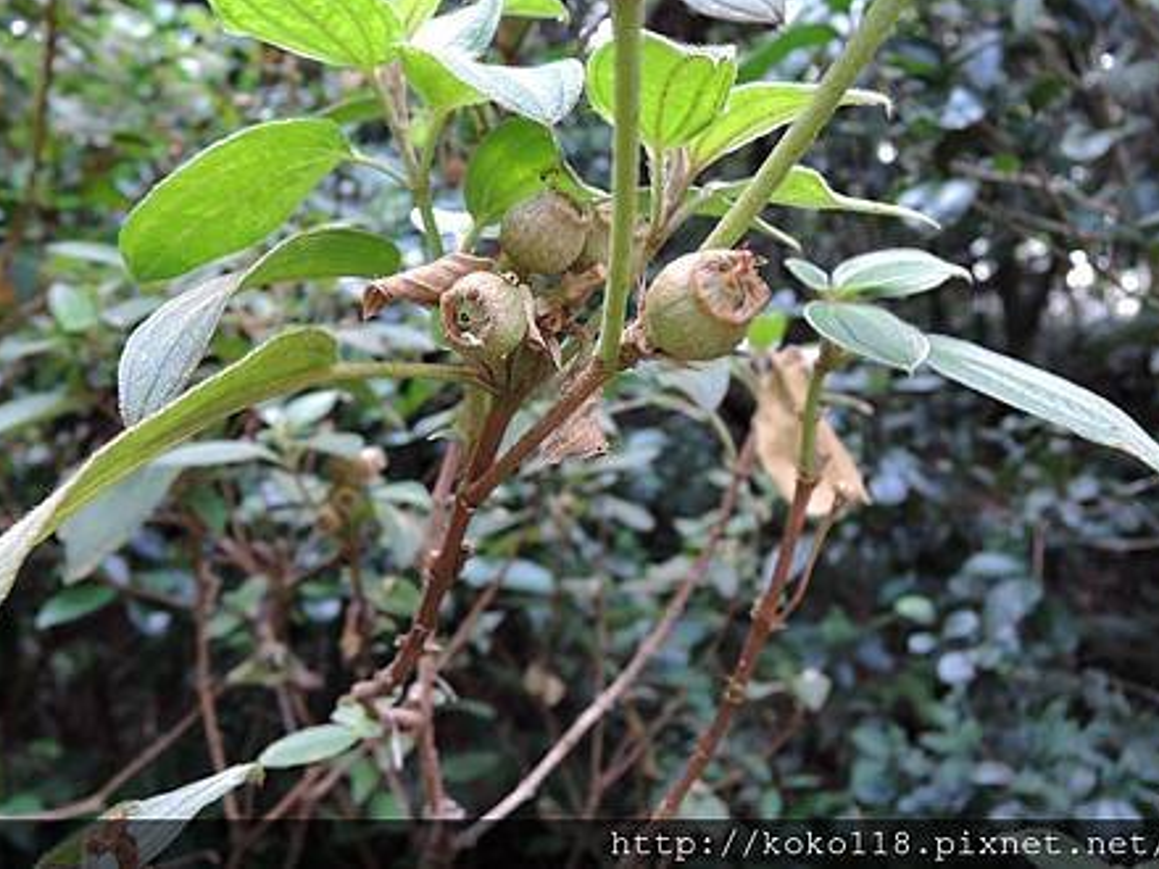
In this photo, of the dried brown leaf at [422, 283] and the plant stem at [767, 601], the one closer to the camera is the dried brown leaf.
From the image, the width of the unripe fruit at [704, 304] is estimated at 1.1 cm.
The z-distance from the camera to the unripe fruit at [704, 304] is 17.9 cm.
